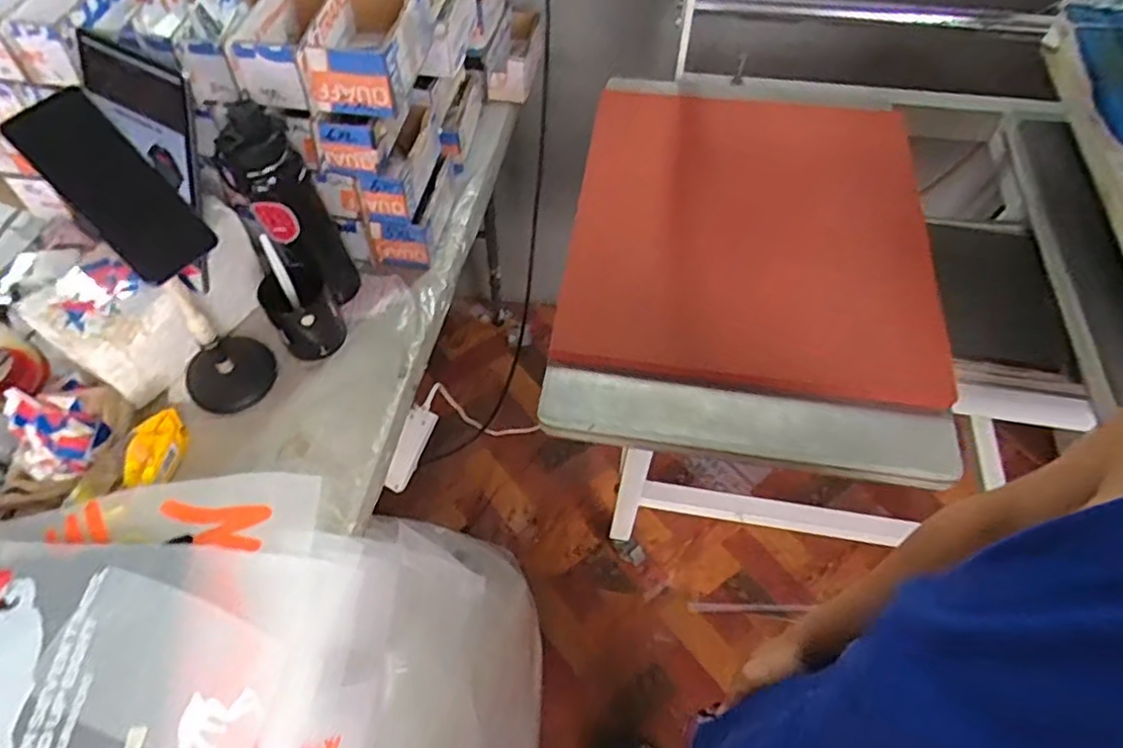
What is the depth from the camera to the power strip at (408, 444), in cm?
90.6
